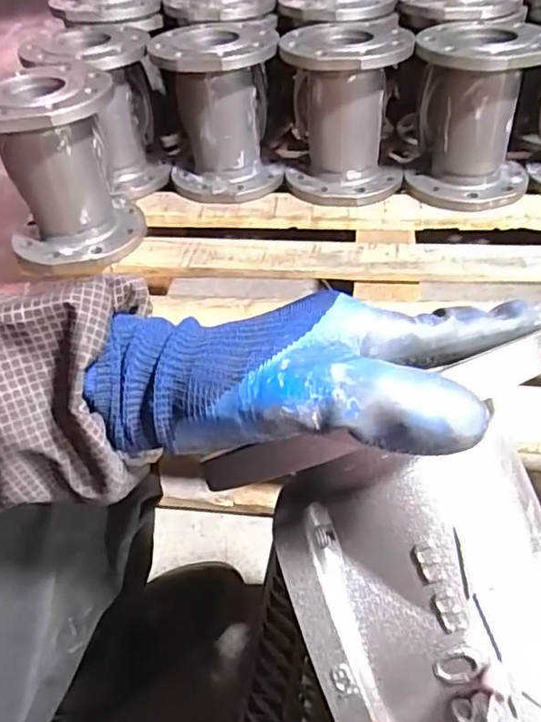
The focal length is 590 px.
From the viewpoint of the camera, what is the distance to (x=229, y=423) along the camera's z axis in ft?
0.726

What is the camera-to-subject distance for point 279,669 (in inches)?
16.46

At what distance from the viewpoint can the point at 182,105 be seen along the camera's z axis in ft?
2.976

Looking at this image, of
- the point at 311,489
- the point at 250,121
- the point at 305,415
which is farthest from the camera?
the point at 250,121

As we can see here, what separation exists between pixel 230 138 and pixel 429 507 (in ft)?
2.615

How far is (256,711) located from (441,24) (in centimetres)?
89.7

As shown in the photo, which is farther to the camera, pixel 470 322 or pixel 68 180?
pixel 68 180

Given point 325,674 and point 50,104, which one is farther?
point 50,104

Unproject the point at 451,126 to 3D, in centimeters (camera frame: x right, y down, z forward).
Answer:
(26.4, -34.1, 85.7)

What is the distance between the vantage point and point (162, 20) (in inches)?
38.29

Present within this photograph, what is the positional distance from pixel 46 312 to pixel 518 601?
228mm

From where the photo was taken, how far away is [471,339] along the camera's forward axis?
0.825 ft

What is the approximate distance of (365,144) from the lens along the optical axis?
0.901m

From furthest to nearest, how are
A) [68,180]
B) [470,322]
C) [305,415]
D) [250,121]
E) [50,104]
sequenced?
[250,121] → [68,180] → [50,104] → [470,322] → [305,415]

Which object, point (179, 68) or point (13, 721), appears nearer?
point (13, 721)

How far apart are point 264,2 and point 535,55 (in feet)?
1.456

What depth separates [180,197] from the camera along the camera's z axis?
970 millimetres

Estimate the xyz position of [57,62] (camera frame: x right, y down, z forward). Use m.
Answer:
(-0.293, -0.411, 0.823)

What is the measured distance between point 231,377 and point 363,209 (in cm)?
75.4

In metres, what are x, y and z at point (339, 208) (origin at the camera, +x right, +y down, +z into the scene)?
(0.108, -0.238, 0.922)

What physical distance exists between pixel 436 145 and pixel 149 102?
48.5cm

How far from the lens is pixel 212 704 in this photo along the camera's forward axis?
0.594 meters

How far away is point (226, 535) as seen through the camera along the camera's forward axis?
2.357 feet
